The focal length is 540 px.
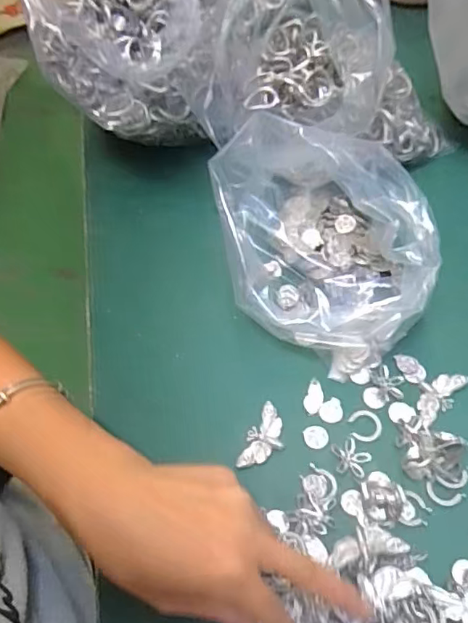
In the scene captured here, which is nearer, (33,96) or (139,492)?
(139,492)

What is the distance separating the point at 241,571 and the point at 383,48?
338mm

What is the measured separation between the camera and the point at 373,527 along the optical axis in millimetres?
318

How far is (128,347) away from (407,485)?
20.9 centimetres

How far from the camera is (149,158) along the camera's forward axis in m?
0.478

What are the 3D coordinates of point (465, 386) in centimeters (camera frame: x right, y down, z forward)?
(15.6, 5.1, 36.3)

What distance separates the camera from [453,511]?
12.68 inches

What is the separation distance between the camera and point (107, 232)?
44.4 cm

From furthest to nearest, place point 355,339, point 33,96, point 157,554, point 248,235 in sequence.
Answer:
point 33,96, point 248,235, point 355,339, point 157,554

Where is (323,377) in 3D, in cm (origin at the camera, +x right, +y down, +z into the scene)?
(6.1, 4.6, 37.1)

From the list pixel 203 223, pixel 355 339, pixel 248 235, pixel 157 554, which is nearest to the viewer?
pixel 157 554

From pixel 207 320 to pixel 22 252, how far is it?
1.120 meters

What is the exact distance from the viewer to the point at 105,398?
36.4cm

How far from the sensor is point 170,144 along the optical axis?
0.478 meters

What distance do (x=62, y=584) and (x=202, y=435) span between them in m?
0.154

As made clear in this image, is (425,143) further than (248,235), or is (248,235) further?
(425,143)

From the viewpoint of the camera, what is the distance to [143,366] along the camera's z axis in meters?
0.378

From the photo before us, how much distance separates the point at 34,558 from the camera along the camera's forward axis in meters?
0.369

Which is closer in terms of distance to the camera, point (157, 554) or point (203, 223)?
point (157, 554)

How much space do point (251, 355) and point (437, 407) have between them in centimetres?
13.0

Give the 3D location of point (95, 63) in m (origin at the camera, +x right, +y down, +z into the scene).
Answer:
(-0.098, -0.175, 0.400)

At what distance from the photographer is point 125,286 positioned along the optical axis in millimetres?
419

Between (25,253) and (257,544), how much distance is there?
4.176 feet
